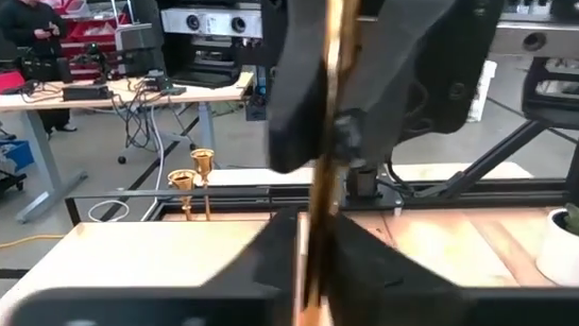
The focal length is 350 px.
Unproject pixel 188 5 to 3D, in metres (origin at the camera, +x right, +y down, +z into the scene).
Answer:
(-0.043, -0.068, 0.145)

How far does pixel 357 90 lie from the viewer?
68 millimetres

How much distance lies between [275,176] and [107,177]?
95.74 inches

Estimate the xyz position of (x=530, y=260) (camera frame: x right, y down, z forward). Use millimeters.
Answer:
(335, 136, 487)

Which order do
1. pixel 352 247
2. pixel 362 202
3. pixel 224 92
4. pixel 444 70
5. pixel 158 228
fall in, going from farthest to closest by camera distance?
pixel 224 92 > pixel 362 202 > pixel 158 228 > pixel 444 70 > pixel 352 247

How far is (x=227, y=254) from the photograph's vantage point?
28.8 centimetres

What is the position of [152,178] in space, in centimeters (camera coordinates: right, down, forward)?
(-107.5, 12.5, 265.6)

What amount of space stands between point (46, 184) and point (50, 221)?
1.370 feet

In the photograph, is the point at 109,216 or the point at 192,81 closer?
the point at 192,81

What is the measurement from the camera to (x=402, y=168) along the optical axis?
0.756 metres

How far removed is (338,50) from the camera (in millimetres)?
77

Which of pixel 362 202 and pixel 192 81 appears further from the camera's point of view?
pixel 362 202

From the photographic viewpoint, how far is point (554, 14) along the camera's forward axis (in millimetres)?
118

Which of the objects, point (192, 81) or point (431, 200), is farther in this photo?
point (431, 200)

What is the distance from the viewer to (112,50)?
2.631 metres

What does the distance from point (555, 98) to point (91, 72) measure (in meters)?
2.744

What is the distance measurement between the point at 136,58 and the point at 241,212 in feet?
8.220

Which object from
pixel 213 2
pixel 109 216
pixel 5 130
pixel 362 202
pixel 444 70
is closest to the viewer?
pixel 444 70

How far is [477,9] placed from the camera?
3.95 inches

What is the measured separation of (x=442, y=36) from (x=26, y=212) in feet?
8.995

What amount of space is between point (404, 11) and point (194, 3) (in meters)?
0.095

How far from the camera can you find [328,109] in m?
0.076

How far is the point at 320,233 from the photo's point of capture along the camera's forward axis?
9.1cm
